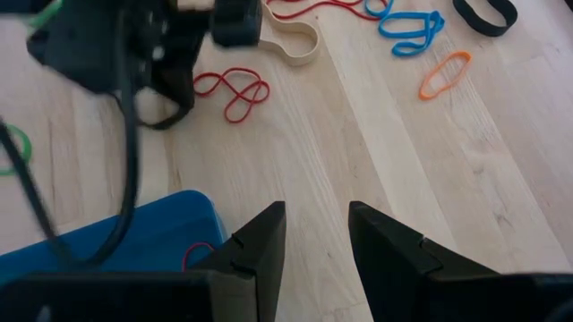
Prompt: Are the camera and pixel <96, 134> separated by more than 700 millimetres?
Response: No.

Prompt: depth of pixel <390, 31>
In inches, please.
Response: 13.1 inches.

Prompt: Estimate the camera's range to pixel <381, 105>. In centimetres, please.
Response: 30.8 centimetres.

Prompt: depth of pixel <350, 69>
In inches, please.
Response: 12.6 inches.

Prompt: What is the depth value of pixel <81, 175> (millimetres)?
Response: 281 millimetres.

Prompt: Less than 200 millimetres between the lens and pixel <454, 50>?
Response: No.

